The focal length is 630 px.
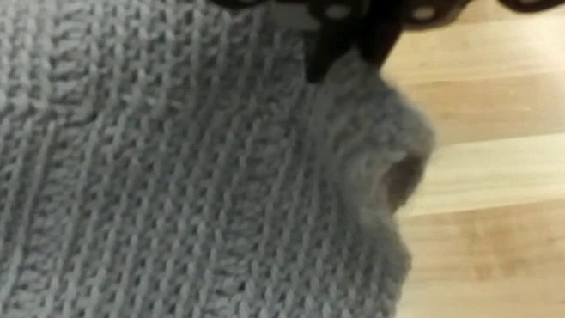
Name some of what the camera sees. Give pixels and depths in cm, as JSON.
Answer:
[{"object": "grey cloth", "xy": [44, 168], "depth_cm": 15.9}]

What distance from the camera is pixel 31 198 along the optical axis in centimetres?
16.0

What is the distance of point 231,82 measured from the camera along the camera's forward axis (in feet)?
0.527

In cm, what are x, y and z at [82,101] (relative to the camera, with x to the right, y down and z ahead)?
(-5.2, -1.5, 15.8)

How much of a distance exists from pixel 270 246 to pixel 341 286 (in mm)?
21

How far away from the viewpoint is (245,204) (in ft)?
0.548

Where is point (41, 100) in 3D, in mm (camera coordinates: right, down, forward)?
(-62, -15, 156)

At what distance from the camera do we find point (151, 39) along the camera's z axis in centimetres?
15.7

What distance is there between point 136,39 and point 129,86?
1.2 cm

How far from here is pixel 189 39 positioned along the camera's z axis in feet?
0.515

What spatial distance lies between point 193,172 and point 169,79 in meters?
0.025

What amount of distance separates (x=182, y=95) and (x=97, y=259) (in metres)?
0.048

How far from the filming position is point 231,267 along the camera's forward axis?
167 mm

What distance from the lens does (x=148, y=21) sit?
15.7cm

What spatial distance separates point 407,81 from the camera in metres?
0.240
